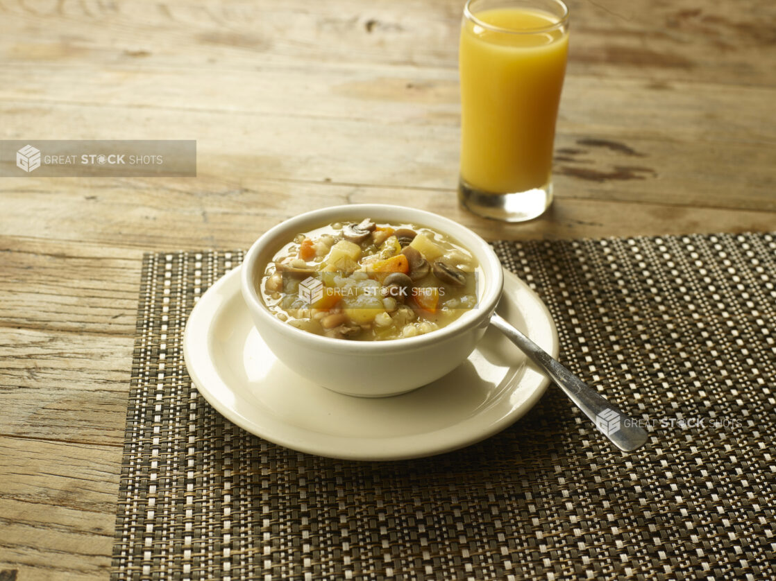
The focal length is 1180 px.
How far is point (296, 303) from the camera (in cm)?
52.4
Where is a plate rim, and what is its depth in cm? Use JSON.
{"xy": [319, 446], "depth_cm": 48.8}
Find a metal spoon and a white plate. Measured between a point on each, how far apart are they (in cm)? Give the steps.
Metal spoon: pixel (579, 392), depth ≈ 51.1 cm
White plate: pixel (363, 420), depth ≈ 51.2 cm
Gap in the image plane ≈ 9.4 cm
Depth gap = 51.2 - 51.1 = 0.1 cm
Straight-line distance = √(gap in the image plane² + depth gap²) = √(9.4² + 0.1²) = 9.4 cm
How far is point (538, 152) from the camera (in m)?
0.69
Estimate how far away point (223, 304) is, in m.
0.57
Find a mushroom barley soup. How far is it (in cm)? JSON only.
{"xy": [370, 281], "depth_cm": 52.7}
